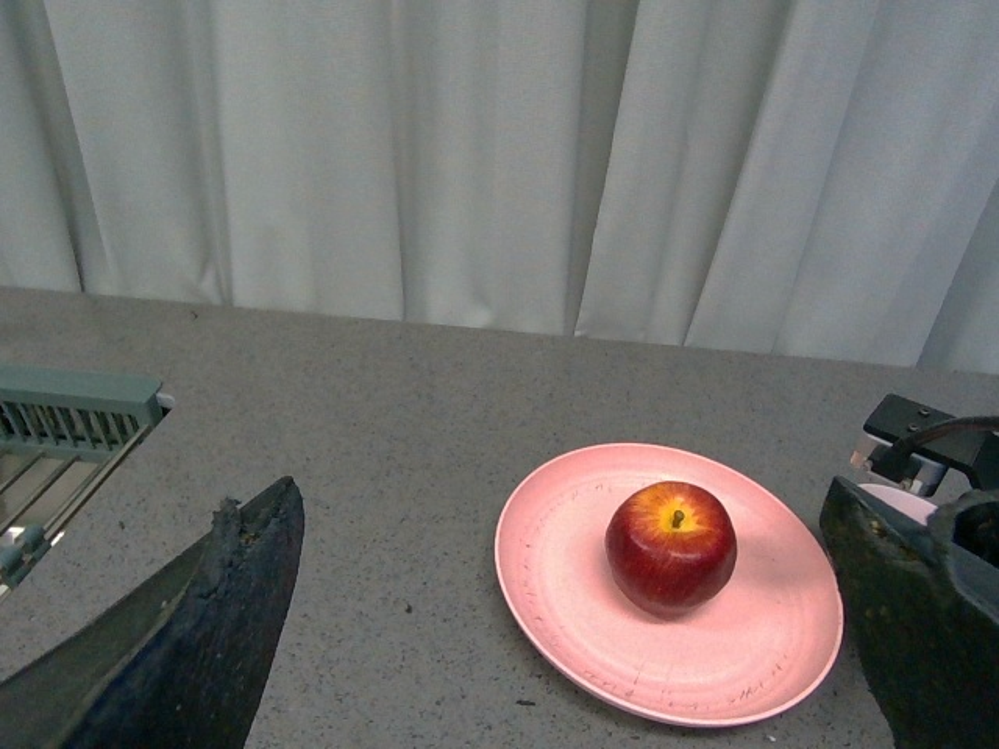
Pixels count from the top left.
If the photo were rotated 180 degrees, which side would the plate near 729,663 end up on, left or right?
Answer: Left
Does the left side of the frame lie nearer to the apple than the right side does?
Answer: No
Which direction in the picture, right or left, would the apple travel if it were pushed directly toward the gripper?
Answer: Left
